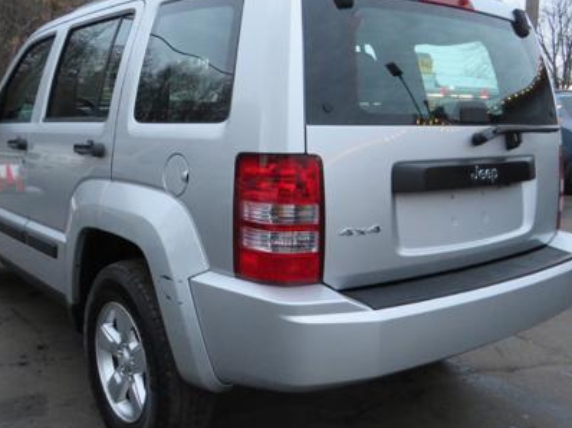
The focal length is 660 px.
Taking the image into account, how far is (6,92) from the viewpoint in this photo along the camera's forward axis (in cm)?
444

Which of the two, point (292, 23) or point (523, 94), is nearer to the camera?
point (292, 23)

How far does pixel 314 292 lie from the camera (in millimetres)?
2208

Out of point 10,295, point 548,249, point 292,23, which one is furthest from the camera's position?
point 10,295

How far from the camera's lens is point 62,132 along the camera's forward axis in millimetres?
3375

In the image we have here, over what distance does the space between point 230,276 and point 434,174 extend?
2.85 feet

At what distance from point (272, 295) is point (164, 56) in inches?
46.3

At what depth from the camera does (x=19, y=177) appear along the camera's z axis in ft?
12.9

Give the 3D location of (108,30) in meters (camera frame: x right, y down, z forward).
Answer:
(-0.88, -0.91, 3.24)

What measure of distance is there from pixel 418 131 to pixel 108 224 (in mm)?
1352

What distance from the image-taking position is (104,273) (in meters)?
2.88

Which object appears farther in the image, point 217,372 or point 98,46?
point 98,46

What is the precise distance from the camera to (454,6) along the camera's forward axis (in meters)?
2.82

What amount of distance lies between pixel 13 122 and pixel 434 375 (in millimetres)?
2941

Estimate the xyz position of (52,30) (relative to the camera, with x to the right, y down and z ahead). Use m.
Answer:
(-1.41, -1.11, 3.93)

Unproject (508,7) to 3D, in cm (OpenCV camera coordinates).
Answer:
(110, -102, 316)

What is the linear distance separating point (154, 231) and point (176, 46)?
78 centimetres

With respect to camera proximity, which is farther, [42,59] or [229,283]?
[42,59]

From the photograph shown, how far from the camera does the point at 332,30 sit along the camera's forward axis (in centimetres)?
231

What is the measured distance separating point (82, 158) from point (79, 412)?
1.25m

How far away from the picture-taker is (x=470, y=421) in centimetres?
331

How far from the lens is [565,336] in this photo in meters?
4.65

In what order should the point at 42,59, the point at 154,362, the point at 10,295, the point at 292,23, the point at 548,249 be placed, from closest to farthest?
the point at 292,23 < the point at 154,362 < the point at 548,249 < the point at 42,59 < the point at 10,295
